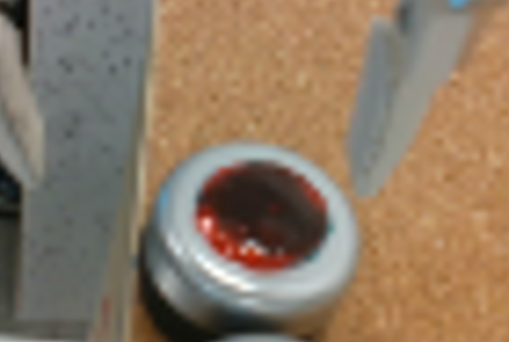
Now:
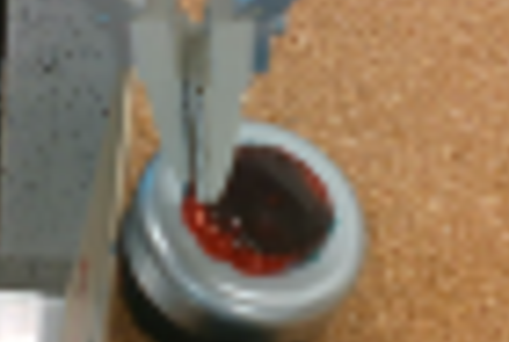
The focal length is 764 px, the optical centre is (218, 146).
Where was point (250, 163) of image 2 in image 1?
[255, 177]
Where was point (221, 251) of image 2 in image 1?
[230, 252]
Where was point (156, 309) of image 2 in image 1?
[171, 308]
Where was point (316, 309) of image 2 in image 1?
[316, 303]
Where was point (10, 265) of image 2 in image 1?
[31, 328]
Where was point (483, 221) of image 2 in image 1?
[474, 235]
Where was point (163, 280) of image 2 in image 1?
[177, 279]
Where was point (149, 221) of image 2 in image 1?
[164, 229]
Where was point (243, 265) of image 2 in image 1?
[250, 264]
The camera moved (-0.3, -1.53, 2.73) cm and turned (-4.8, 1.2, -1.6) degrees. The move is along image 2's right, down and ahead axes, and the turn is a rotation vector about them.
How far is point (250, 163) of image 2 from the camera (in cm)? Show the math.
Match in image 1: (255, 177)
Lens distortion: small
Corrected for the turn = (255, 177) rotated by (4.8, -1.2, 1.6) degrees = (239, 114)
Shift in y = 114 - 163 = -49 px
Pixels from centre = 114 - 146 = -32 px
Depth = (focal length * move down - pixels from centre * move ahead) / shift = (764 * (-1.53) - (-32) * 2.73) / (-49) = (-1168.92 - (-87.36)) / (-49) = -1081.56 / (-49) = 22.1 cm
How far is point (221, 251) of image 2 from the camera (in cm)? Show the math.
Match in image 1: (230, 252)
Lens distortion: small
Corrected for the turn = (230, 252) rotated by (4.8, -1.2, 1.6) degrees = (212, 187)
Shift in y = 187 - 251 = -64 px
Pixels from centre = 187 - 146 = 41 px
Depth = (focal length * move down - pixels from centre * move ahead) / shift = (764 * (-1.53) - 41 * 2.73) / (-64) = (-1168.92 - 111.93) / (-64) = -1280.85 / (-64) = 20.0 cm
